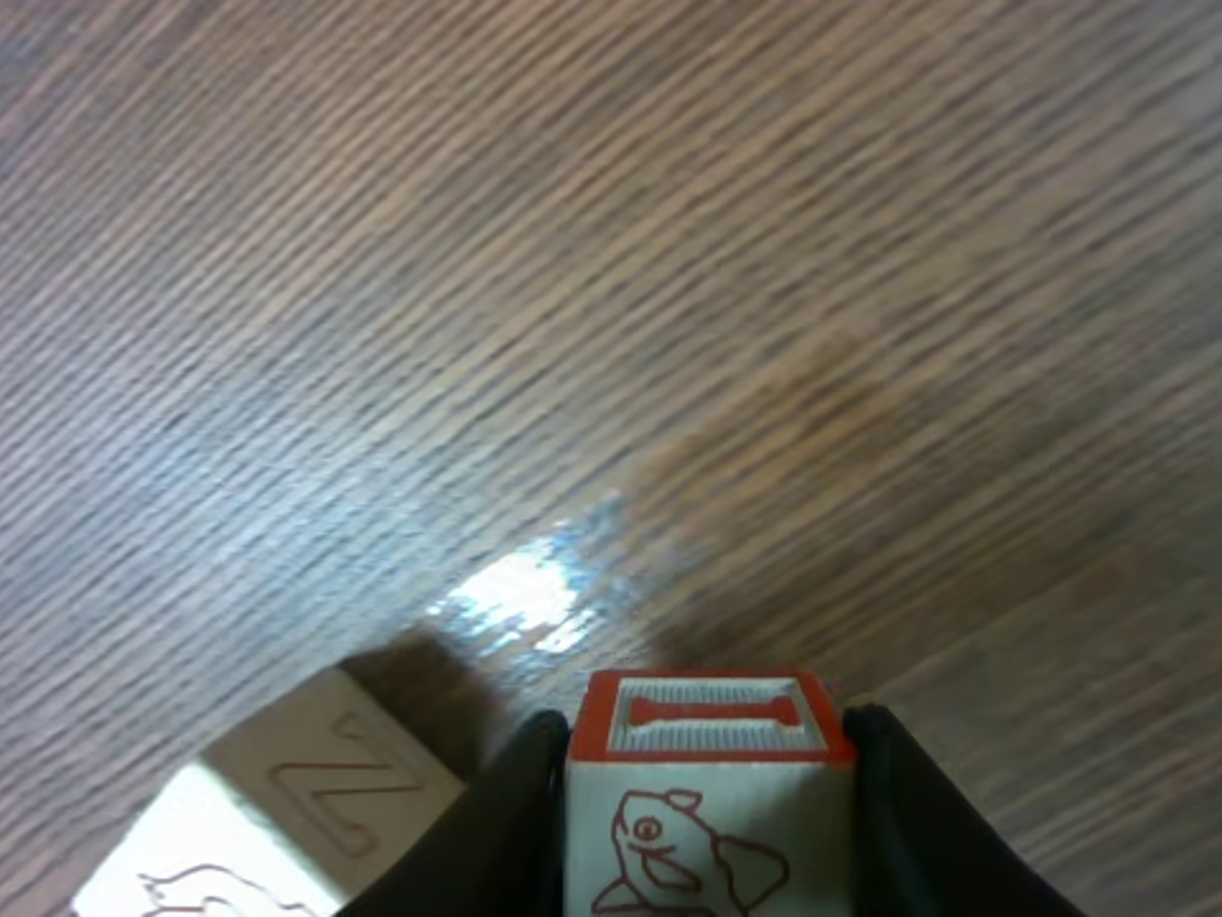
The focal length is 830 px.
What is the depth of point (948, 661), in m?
0.113
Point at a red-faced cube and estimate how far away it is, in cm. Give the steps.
Pixel: (714, 755)
Edge pixels: (569, 791), (849, 796)
Size in pixels = √((849 − 569)² + (796 − 791)²) = 280 px
Physical size ≈ 2.8 cm
Distance = focal length × physical size / size in pixels = 830 × 2.8 / 280 = 8.3 cm
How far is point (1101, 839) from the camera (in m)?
0.113
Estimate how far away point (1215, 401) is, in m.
0.105
